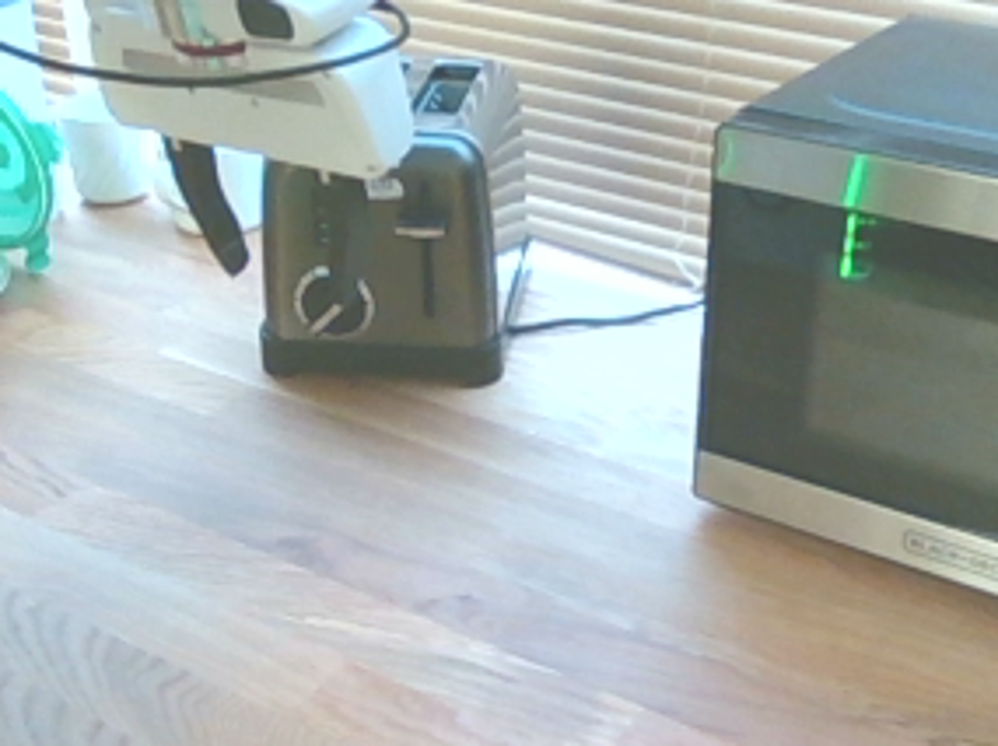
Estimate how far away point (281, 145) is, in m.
0.75
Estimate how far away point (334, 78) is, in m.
0.69
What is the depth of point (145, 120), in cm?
79.3
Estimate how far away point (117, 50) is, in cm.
76.8
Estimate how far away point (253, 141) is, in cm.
75.7
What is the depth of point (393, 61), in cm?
71.0
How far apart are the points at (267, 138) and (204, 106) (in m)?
0.04
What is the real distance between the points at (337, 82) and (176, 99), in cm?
13.0
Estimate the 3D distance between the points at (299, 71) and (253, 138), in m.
0.06
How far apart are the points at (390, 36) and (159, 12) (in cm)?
11.5
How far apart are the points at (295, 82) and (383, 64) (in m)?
0.05
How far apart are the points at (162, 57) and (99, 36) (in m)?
0.04
